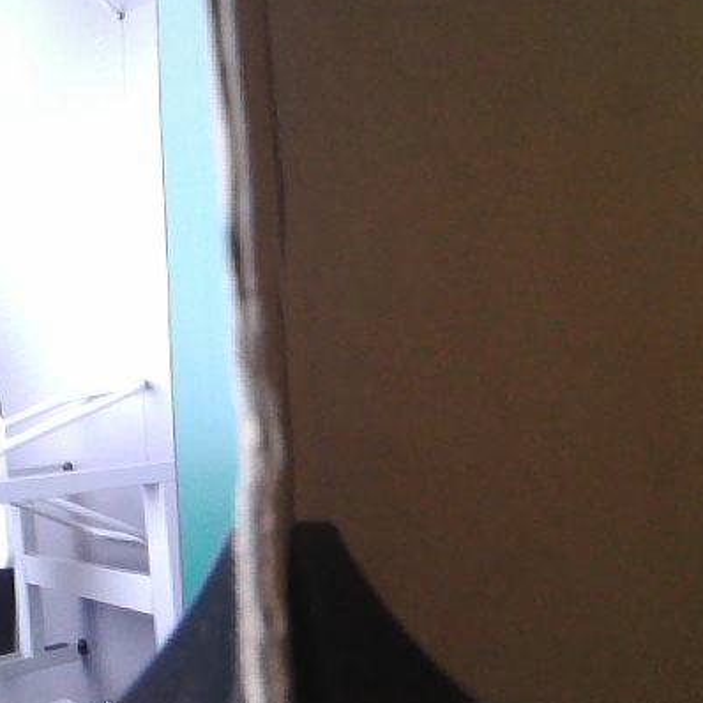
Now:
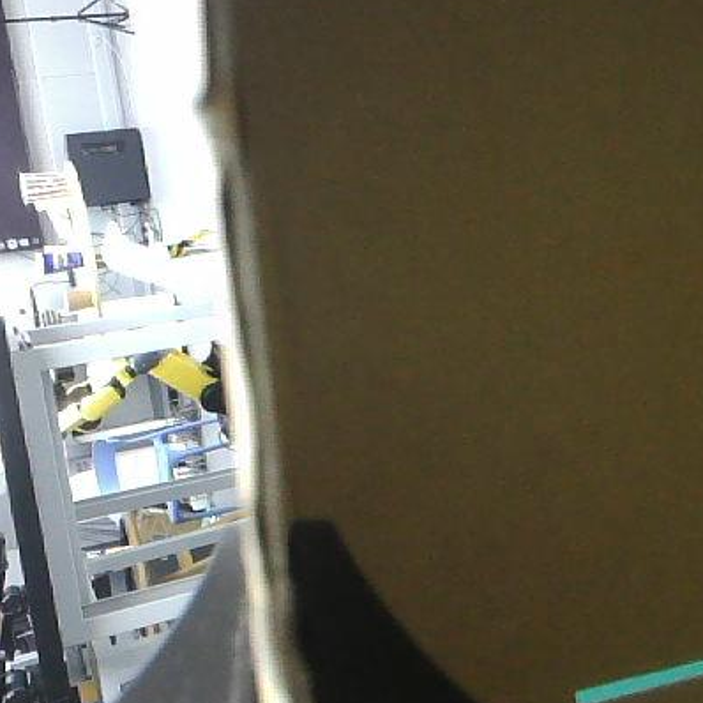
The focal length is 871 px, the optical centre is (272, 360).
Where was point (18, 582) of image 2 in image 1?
out of view
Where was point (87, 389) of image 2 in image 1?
out of view
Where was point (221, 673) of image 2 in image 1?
on the gripper
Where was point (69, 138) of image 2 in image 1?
out of view
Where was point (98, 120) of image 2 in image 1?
out of view
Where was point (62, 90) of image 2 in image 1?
out of view
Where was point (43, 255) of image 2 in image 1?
out of view
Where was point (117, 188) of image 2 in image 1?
out of view
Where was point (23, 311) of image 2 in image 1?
out of view
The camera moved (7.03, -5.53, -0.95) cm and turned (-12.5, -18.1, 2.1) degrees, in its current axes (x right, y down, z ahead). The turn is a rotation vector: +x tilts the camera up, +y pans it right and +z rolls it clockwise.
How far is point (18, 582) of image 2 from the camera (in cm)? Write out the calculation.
In image 1: out of view, so can't triangulate
Depth ≈ 231.6 cm
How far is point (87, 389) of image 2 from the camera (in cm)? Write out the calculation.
In image 1: out of view, so can't triangulate
Depth ≈ 471.0 cm
